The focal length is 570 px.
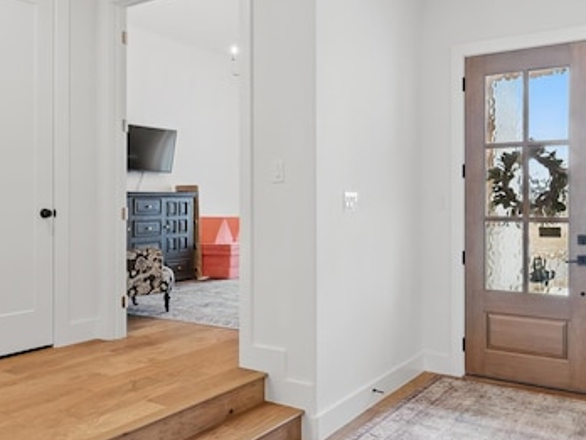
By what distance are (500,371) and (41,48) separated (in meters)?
3.79

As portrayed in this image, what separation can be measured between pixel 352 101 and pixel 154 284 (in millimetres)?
2590

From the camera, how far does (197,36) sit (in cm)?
712

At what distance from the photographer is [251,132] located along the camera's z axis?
10.7 feet

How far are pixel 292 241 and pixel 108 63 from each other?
206 cm

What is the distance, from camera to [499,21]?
382 centimetres

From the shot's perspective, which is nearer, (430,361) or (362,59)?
(362,59)

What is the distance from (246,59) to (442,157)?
1.65 m

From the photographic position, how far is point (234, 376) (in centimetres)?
320

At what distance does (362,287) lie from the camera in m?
3.47

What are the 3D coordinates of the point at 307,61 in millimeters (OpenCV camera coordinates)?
(83, -847, 3030)

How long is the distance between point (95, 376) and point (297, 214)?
1.45 meters

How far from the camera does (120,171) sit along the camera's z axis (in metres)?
4.20

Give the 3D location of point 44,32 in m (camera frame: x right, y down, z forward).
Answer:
(-1.62, -1.24, 3.89)

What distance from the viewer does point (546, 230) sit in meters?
3.68

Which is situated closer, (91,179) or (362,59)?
(362,59)

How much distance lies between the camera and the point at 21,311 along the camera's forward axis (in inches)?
151

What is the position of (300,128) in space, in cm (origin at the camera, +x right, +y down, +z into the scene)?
(5, -49, 307)

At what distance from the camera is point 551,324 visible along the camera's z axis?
144 inches

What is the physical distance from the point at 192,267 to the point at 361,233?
14.2 feet
